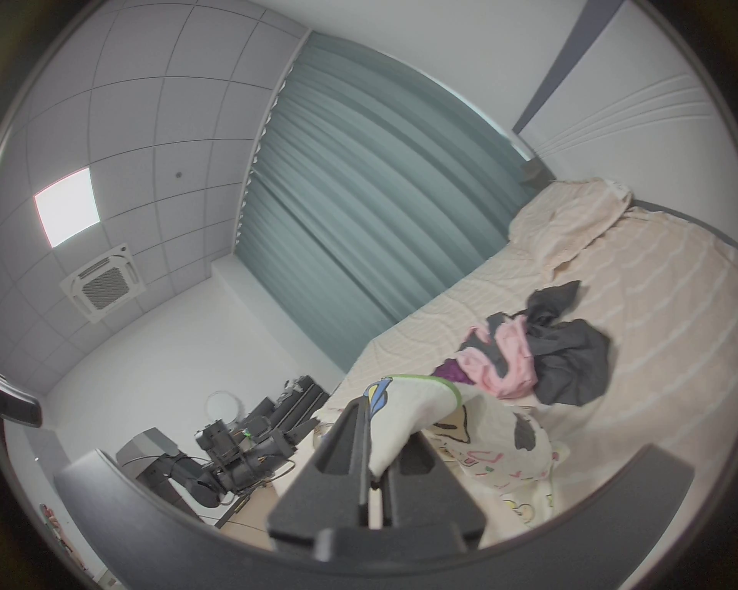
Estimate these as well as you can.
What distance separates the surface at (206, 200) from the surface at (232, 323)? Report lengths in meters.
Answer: About 1.879 meters.
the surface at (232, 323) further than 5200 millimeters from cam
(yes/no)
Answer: No.
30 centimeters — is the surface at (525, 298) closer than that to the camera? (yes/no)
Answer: No.
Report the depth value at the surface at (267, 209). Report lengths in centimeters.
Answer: About 219.0 centimeters.
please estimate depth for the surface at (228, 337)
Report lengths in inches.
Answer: About 105.1 inches.
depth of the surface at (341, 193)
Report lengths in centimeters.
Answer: About 167.8 centimeters.
